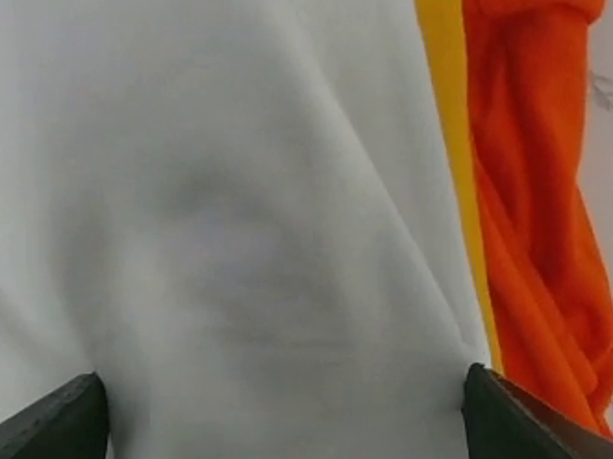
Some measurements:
[request] what's the forward distance to the white cloth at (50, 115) from the fingertips along the gripper's axis
Reply in plain English.
[reply] Around 0.030 m forward.
[request] gripper axis vs the white cloth: inside 0.043 m? Answer yes or no.
[reply] no
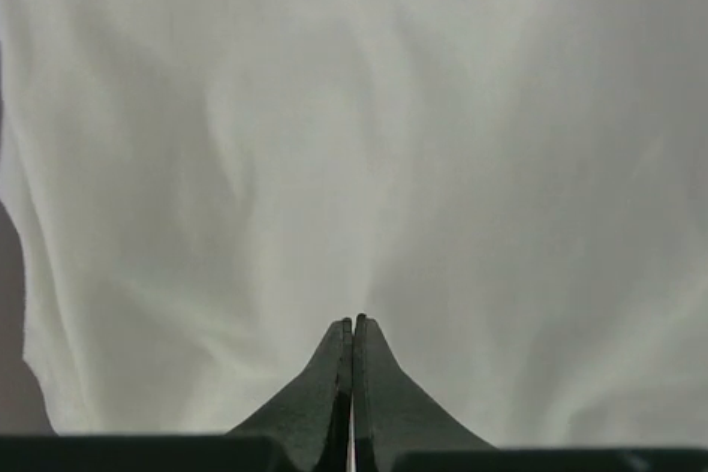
[request] what's the forward distance to the white cloth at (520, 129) from the fingertips along the gripper's axis
Reply in plain English.
[reply] Around 0.053 m forward.
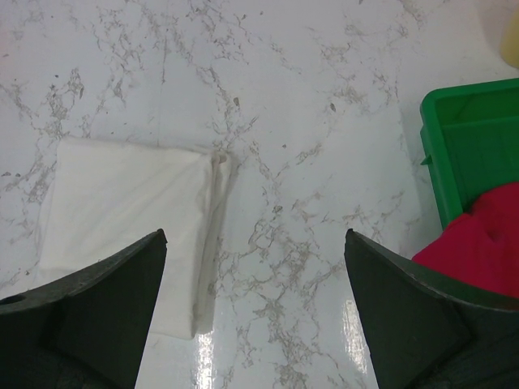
[request] what's the forward distance to the white cloth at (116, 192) from the fingertips along the gripper's axis
Reply in plain English.
[reply] Around 0.177 m forward.
